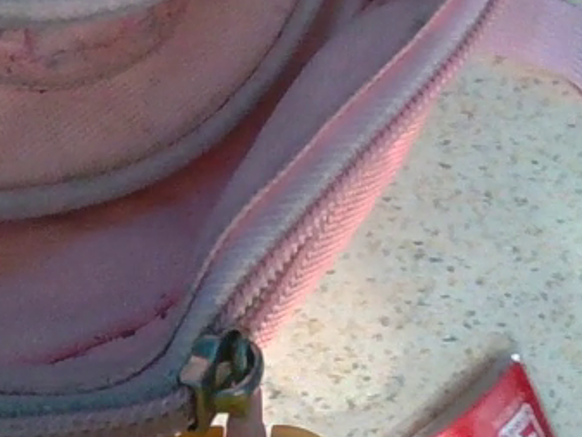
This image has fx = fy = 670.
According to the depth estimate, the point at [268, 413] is 18.9cm from the camera.
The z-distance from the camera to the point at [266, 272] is 8.9cm.
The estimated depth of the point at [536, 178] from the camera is 24.2cm.
